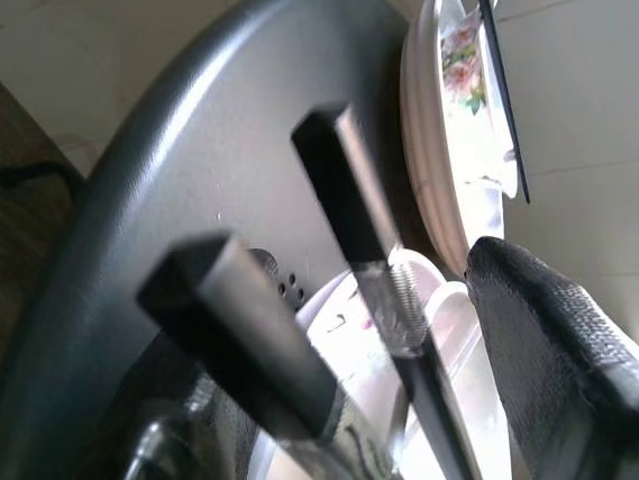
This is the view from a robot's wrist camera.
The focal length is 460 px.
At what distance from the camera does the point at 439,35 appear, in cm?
About 26.7 centimeters
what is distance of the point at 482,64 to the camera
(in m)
About 0.260 meters
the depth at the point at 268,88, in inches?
About 6.7 inches
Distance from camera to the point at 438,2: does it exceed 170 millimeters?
Yes
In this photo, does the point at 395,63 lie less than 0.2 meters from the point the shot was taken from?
No
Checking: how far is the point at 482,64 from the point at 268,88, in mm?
About 152 millimeters
